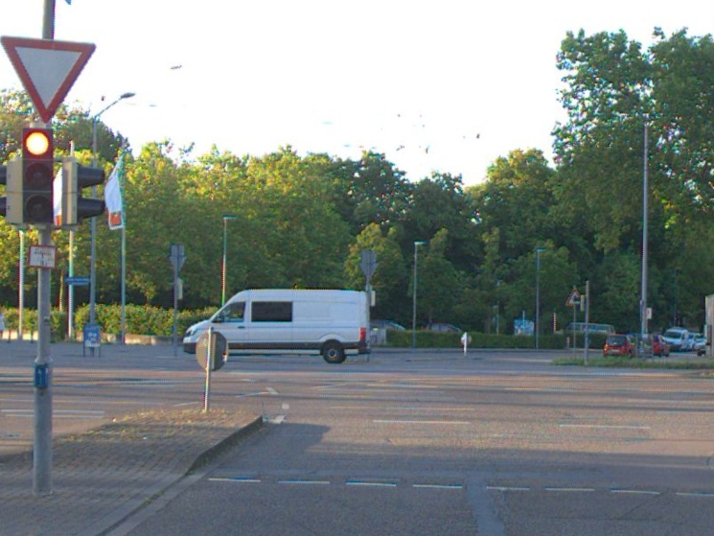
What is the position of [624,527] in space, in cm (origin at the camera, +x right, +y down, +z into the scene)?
(227, 210, 1296)

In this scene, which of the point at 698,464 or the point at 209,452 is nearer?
the point at 209,452

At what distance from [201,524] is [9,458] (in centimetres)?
636

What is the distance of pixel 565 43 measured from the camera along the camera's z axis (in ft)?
225

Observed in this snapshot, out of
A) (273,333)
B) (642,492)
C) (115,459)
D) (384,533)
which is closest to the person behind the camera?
(384,533)

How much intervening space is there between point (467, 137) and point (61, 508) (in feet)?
85.3

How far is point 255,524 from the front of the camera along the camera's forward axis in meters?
12.6

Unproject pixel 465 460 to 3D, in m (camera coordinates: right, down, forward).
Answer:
(1.31, 2.22, 18.67)

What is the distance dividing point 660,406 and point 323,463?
12897mm

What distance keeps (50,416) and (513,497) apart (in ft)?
38.8

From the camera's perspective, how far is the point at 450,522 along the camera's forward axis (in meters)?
13.1

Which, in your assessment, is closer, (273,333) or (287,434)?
(287,434)

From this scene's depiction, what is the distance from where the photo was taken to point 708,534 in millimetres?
12623

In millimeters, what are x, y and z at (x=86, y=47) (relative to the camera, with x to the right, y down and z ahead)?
(-2428, -1888, 14344)

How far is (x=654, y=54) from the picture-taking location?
66951mm

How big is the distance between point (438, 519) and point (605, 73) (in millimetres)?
55730

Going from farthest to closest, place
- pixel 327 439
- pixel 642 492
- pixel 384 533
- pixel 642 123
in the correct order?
pixel 642 123, pixel 327 439, pixel 642 492, pixel 384 533

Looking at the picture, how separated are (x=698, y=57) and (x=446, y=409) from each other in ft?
142

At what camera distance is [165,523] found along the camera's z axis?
12488mm

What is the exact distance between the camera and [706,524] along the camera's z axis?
43.8 ft

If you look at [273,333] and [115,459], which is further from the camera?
[273,333]

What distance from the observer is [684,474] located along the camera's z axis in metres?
17.6

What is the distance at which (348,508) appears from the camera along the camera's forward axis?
13.8 m
